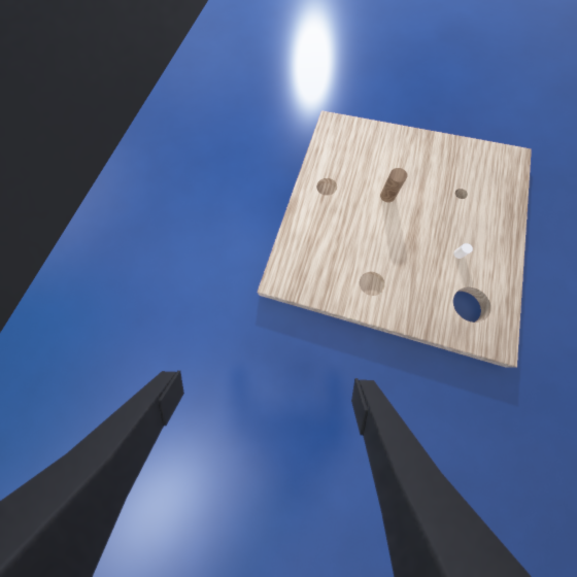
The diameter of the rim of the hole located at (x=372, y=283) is 1.7 cm.
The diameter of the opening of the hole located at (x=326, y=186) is 1.5 cm.
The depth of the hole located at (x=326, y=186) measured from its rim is 0.6 cm.
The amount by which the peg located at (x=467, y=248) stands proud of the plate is 0.9 cm.
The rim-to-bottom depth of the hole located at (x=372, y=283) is 0.5 cm.
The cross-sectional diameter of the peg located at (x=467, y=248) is 0.6 cm.
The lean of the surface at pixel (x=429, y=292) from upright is 90 degrees.
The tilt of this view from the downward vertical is 17 degrees.
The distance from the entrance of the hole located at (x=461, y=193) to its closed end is 0.8 cm.
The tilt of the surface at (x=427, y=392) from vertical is 90 degrees.
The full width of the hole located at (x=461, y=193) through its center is 0.9 cm.
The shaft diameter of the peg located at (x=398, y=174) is 1.1 cm.
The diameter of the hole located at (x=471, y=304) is 2.3 cm.
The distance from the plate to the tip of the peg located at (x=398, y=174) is 2.1 cm.
